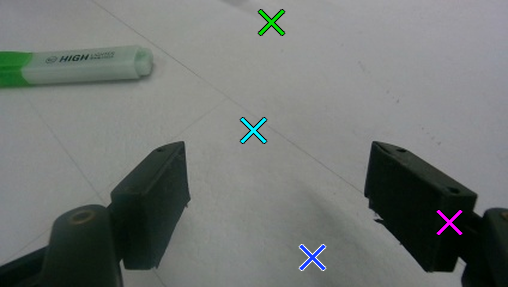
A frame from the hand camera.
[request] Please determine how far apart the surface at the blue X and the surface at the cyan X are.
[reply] 7.7cm or so.
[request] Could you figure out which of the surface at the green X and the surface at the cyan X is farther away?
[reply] My answer is the surface at the green X.
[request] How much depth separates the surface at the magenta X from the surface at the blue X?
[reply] 5.1cm.
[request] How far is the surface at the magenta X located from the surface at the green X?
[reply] Around 19.9cm, point to point.
